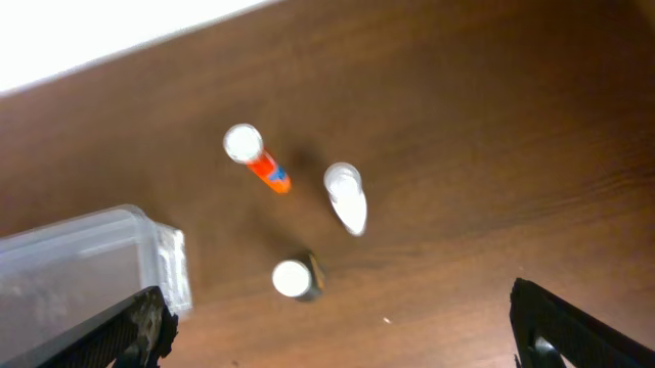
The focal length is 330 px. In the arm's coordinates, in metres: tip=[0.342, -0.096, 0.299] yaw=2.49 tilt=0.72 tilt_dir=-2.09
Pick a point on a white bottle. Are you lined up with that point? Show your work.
White bottle: at (342, 179)
Where the gripper would land if lowered straight down: (354, 285)
Gap right in the picture ≈ -0.006 m
Gap up in the picture ≈ 0.090 m
Picture right, in the arm's axes = (cos(yaw), sin(yaw)) = (cos(2.49), sin(2.49)) = (-0.795, 0.606)
Picture up, in the arm's axes = (-sin(yaw), cos(yaw)) = (-0.606, -0.795)
Move = gap right · picture right + gap up · picture up = -0.006 · (-0.795, 0.606) + 0.090 · (-0.606, -0.795) = (-0.050, -0.075) m
New position = tip + move = (0.342, -0.096) + (-0.050, -0.075) = (0.292, -0.171) m
Distance to move = √((-0.050)² + (-0.075)²) = 0.090 m
Lined up (within 0.02 m)? 0.090 ≥ 0.02, so no
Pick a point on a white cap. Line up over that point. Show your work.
White cap: at (292, 275)
Where the gripper would land if lowered straight down: (354, 285)
Gap right in the picture ≈ -0.051 m
Gap up in the picture ≈ 0.010 m
Picture right, in the arm's axes = (cos(yaw), sin(yaw)) = (cos(2.49), sin(2.49)) = (-0.795, 0.606)
Picture up, in the arm's axes = (-sin(yaw), cos(yaw)) = (-0.606, -0.795)
Move = gap right · picture right + gap up · picture up = -0.051 · (-0.795, 0.606) + 0.010 · (-0.606, -0.795) = (0.034, -0.039) m
New position = tip + move = (0.342, -0.096) + (0.034, -0.039) = (0.376, -0.135) m
Distance to move = √(0.034² + (-0.039)²) = 0.052 m
Lined up to begin with (within 0.02 m)? 0.052 ≥ 0.02, so no
